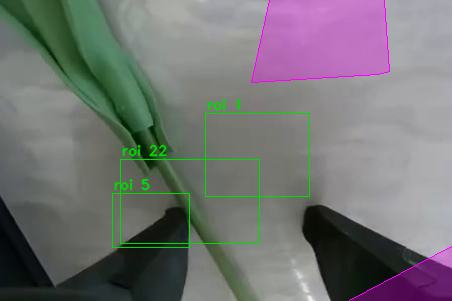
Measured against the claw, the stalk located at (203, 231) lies left.
